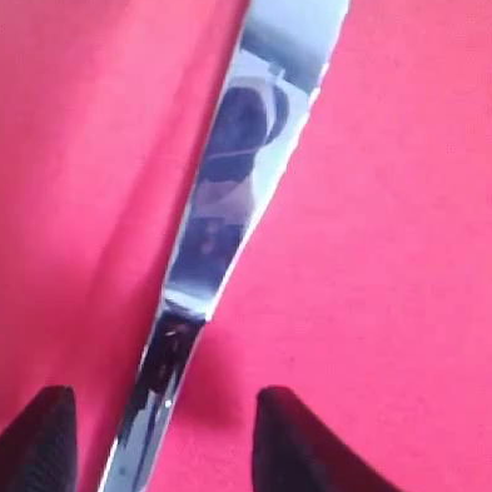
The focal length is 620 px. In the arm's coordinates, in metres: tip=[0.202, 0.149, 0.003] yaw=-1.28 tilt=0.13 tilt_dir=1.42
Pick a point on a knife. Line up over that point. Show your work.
Knife: at (247, 197)
Spot straight below the gripper: (175, 400)
Error right in the image ≈ 0.012 m
Error up in the image ≈ 0.044 m
Image right, in the arm's axes = (cos(yaw), sin(yaw)) = (cos(-1.28), sin(-1.28)) = (0.287, -0.958)
Image up, in the arm's axes = (-sin(yaw), cos(yaw)) = (0.958, 0.287)
Move = error right * image right + error up * image up = 0.012 * (0.287, -0.958) + 0.044 * (0.958, 0.287) = (0.046, 0.001) m
Target = tip + move = (0.202, 0.149) + (0.046, 0.001) = (0.248, 0.150) m
Length of the move = sqrt(0.046^2 + 0.001^2) = 0.046 m
Lined up before the move (within 0.02 m)? 0.046 >= 0.02, so no
